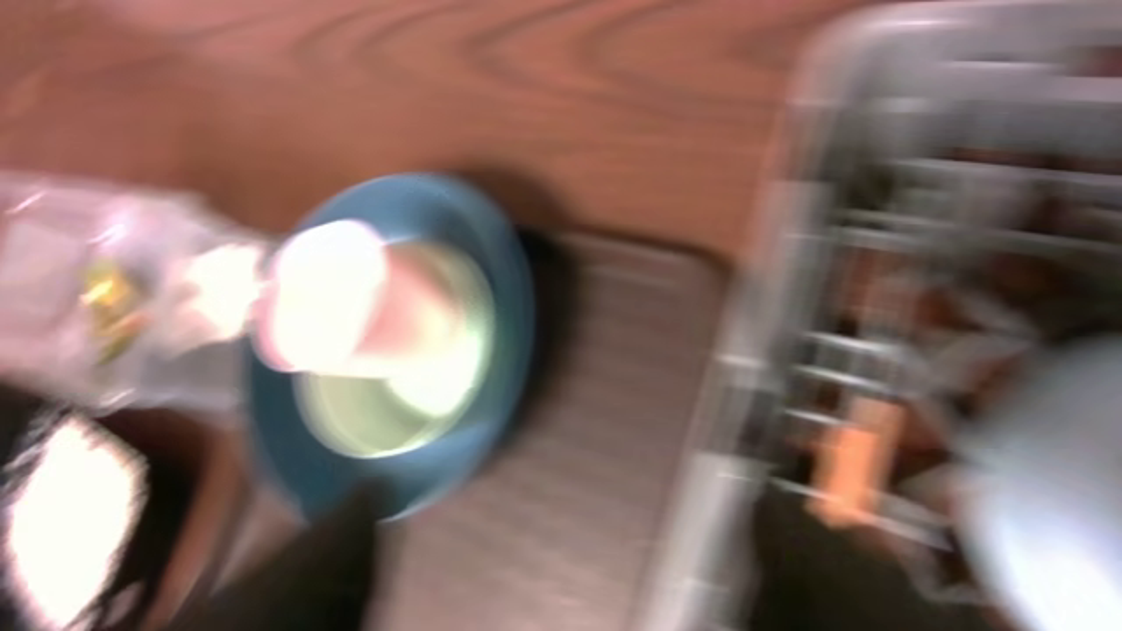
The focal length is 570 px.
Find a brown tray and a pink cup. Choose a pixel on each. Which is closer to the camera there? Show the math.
Brown tray: pixel (523, 558), depth ≈ 30.0 cm
Pink cup: pixel (356, 309), depth ≈ 27.0 cm
Compare the depths: 27.0 < 30.0
Closer to the camera: pink cup
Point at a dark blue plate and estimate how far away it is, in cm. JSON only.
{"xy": [426, 207], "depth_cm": 35.3}
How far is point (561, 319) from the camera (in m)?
0.327
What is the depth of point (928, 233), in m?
0.245
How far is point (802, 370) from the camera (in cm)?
25.5
